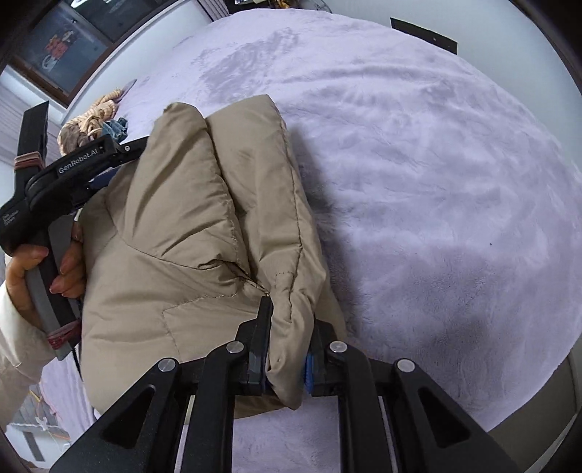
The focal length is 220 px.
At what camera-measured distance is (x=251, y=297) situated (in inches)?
5.82

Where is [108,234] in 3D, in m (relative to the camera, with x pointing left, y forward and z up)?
(0.205, 0.202, 0.017)

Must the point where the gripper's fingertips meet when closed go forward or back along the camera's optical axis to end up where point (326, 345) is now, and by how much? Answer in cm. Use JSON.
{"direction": "back", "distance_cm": 4.9}

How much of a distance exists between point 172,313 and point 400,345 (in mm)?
166

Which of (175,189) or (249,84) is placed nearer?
(175,189)

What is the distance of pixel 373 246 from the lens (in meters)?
0.160

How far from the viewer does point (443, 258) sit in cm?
13.6

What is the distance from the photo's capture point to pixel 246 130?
0.166 metres

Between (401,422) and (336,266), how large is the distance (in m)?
0.127

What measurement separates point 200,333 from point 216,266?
4.7cm

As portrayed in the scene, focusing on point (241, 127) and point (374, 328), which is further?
point (241, 127)

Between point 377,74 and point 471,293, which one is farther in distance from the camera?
point 377,74

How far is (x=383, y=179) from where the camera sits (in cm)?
17.2

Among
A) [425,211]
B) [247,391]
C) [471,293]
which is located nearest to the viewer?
[247,391]

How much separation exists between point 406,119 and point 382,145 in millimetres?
48

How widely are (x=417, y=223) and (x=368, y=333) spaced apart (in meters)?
0.091

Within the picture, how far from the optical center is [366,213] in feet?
0.557

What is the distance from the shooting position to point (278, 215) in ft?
0.429

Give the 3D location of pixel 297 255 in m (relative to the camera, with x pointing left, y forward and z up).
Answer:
(-0.007, 0.117, -0.003)

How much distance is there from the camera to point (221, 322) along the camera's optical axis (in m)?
0.135

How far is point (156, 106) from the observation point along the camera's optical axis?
487 millimetres

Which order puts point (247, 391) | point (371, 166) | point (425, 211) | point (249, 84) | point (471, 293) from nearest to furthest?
point (247, 391) → point (471, 293) → point (425, 211) → point (371, 166) → point (249, 84)

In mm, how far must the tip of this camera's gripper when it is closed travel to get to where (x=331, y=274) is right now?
53

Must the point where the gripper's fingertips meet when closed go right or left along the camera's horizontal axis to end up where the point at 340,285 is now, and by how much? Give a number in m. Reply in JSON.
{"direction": "right", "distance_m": 0.040}

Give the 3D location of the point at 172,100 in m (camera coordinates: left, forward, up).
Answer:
(0.285, 0.421, 0.374)

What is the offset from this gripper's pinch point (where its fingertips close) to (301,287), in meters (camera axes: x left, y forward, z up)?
(-0.007, -0.026, 0.019)

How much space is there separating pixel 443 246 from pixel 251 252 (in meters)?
0.144
